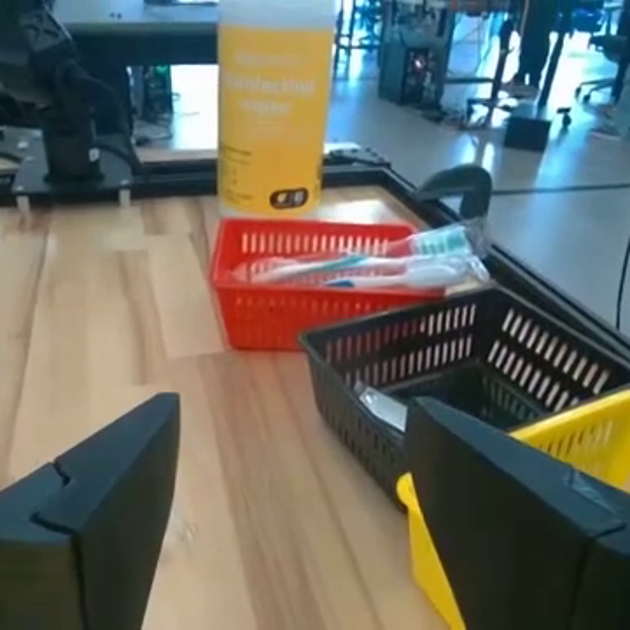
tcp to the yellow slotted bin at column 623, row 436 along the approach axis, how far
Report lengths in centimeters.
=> 14.5 cm
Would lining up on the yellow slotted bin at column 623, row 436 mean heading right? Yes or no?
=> yes
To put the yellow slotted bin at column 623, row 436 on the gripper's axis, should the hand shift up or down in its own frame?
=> down
